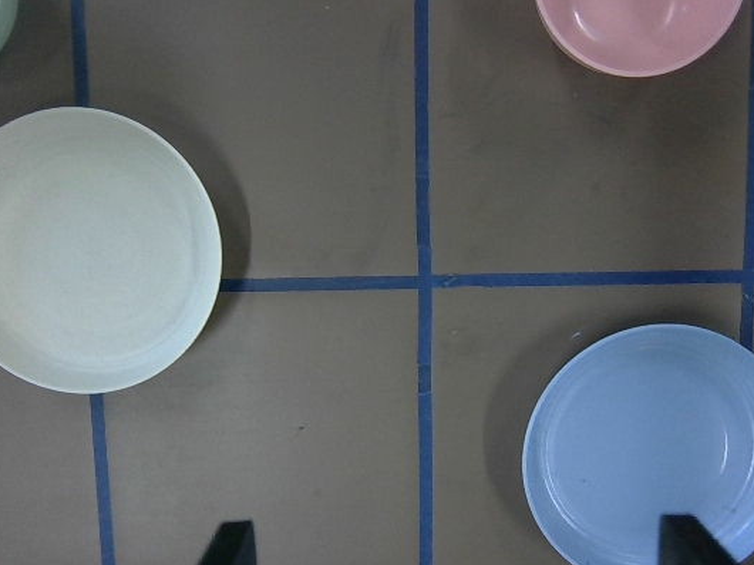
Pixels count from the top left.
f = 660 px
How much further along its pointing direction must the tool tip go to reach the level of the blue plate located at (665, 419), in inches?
about 13.0 in

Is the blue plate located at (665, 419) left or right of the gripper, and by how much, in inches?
7.2 in to the right

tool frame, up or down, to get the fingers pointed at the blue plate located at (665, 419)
down

